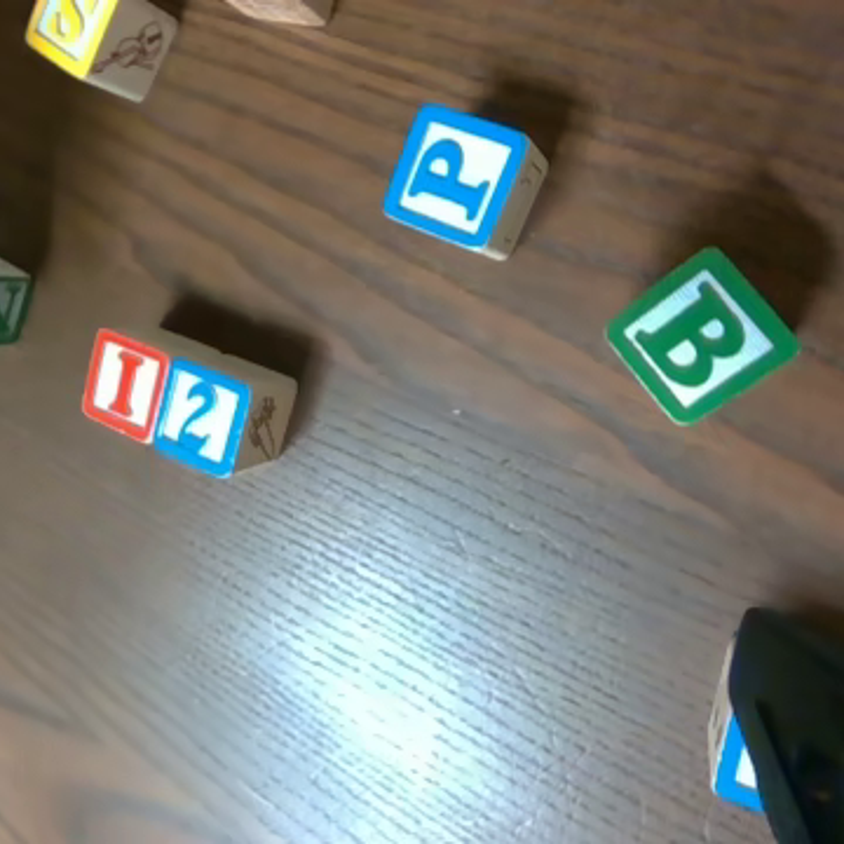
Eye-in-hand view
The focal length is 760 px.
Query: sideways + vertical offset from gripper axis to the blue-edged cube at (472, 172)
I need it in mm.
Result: right: 36 millimetres; up: 49 millimetres
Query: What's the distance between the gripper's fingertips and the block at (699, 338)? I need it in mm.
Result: about 124 millimetres
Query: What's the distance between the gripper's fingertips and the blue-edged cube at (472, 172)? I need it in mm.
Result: about 137 millimetres
